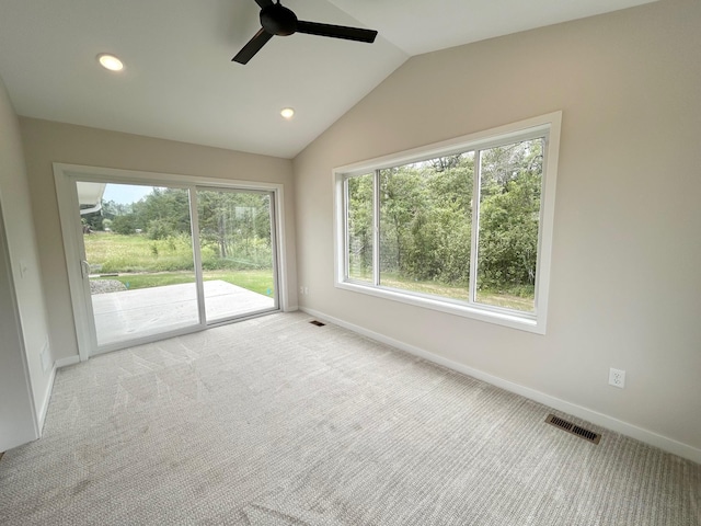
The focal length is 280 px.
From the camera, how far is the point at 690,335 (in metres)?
1.57

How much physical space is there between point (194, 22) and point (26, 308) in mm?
2361

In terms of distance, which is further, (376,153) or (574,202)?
(376,153)

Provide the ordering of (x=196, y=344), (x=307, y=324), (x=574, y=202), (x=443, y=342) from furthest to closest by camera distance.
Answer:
(x=307, y=324) > (x=196, y=344) > (x=443, y=342) > (x=574, y=202)

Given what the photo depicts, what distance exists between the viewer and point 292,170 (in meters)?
4.33

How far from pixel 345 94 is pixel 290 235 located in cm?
215

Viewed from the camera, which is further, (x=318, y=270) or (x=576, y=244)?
(x=318, y=270)

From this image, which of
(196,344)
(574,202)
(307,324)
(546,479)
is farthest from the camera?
(307,324)

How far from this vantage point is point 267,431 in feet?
6.14

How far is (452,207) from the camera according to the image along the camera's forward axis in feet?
8.80

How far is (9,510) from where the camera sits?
1.34 metres

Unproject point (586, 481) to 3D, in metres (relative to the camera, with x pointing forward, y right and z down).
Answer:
(1.48, 1.24, 1.15)

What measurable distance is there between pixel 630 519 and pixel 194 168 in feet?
14.8

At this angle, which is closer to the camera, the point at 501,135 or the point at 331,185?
the point at 501,135

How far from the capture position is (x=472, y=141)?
7.64 ft

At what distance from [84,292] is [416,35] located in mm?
3970

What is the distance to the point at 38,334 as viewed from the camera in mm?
2275

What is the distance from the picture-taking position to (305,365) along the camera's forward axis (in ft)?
9.03

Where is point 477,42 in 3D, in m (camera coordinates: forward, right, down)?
(2.22, 1.00, -1.75)

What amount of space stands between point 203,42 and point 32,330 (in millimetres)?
2514

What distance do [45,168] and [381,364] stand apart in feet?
12.0

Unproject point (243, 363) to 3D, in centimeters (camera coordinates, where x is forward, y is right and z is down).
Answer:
(281, -107, 100)

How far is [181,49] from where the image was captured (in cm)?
216
